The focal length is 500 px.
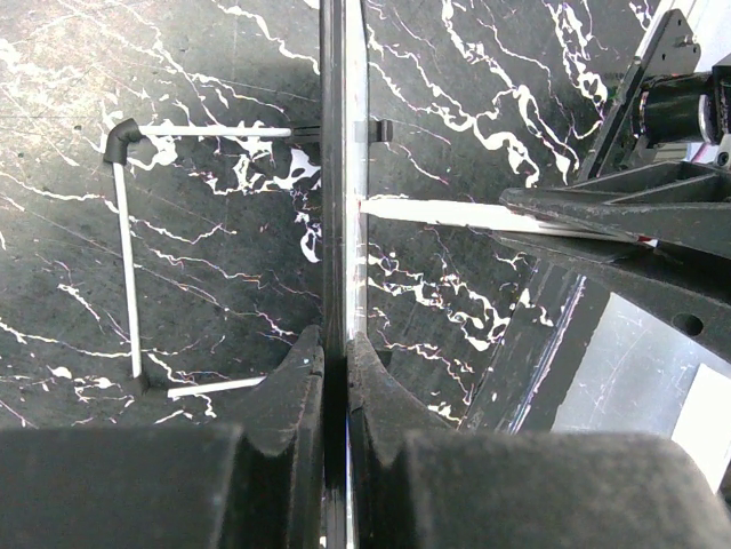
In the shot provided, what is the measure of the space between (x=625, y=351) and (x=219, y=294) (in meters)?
0.462

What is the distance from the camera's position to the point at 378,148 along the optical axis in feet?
1.123

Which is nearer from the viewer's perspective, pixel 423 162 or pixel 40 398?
pixel 40 398

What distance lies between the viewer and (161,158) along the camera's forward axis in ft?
0.880

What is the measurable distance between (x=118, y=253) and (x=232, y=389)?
0.110 metres

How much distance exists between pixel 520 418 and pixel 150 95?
0.412 m

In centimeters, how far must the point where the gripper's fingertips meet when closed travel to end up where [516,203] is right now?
10.5

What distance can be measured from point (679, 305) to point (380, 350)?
0.222 m

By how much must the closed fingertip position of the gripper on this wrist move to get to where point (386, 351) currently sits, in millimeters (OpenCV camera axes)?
(25, 39, 225)

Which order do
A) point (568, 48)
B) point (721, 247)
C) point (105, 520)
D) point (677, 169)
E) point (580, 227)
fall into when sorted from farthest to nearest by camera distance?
point (568, 48) > point (677, 169) > point (580, 227) > point (721, 247) > point (105, 520)

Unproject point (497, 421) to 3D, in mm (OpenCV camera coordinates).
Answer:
(122, 136, 461)

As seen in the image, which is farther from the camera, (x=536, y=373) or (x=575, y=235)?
(x=536, y=373)

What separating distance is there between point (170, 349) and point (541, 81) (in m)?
0.358

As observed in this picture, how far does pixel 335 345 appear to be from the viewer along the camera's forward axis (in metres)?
0.119

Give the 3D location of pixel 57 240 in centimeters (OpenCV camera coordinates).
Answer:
(-15.9, -1.8, 24.7)

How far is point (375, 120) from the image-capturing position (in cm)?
33.6

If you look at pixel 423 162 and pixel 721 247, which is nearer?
pixel 721 247

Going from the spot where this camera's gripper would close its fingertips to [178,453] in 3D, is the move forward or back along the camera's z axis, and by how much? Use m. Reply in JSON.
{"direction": "back", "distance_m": 0.118}

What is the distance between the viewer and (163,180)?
0.271m

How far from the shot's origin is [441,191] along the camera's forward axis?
0.379 m

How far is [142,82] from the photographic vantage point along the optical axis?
25.7 cm

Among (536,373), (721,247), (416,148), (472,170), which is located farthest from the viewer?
(536,373)

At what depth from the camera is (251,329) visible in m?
0.313

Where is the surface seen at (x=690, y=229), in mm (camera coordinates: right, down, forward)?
(110, -15, 172)

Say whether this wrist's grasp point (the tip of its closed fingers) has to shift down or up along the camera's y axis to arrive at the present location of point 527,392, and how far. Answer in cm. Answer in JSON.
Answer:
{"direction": "down", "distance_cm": 9.3}

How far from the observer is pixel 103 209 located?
0.256m

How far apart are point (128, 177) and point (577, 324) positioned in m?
0.427
